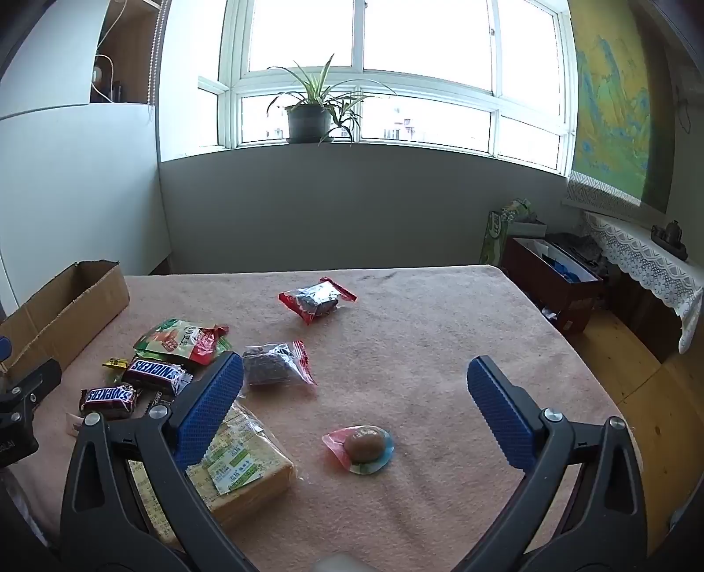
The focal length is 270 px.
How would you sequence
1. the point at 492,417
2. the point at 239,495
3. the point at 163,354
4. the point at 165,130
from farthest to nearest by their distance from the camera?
the point at 165,130 > the point at 163,354 > the point at 239,495 > the point at 492,417

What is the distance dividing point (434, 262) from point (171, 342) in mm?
834

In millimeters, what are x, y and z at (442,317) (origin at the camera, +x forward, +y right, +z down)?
(306, 106, 48)

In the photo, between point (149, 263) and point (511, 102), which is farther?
point (511, 102)

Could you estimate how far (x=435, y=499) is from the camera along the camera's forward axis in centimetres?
12.5

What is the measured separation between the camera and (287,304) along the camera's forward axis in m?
0.29

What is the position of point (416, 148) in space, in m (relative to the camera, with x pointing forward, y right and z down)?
(0.728, 0.188, -0.385)

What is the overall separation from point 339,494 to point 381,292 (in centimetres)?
25.7

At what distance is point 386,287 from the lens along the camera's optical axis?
0.36 m

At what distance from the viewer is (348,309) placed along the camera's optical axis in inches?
12.55

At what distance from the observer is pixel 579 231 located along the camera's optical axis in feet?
2.78

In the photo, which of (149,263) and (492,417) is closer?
(492,417)

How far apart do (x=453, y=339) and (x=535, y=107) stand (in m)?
1.98

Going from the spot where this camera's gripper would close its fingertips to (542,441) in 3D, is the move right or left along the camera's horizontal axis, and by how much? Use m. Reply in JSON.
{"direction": "right", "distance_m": 0.054}

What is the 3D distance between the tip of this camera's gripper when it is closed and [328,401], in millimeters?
100

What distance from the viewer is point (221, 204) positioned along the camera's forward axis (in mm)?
742

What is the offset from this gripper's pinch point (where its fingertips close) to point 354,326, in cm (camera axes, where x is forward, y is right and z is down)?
(16.4, 0.0, 1.7)

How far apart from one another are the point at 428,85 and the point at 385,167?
3.177 feet

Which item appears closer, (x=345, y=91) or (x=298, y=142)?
(x=298, y=142)

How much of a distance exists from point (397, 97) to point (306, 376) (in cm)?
156.7

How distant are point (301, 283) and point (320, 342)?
125 millimetres

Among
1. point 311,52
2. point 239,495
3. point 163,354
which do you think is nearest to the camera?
point 239,495

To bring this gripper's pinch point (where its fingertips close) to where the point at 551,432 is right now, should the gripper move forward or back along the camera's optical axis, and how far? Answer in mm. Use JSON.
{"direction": "back", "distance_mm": 77}

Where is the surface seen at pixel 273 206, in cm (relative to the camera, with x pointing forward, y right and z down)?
(76.5, -24.0, -21.3)

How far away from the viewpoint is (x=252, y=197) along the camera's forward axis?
74.5 cm

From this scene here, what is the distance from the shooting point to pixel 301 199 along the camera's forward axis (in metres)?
0.77

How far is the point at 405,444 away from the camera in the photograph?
0.17 metres
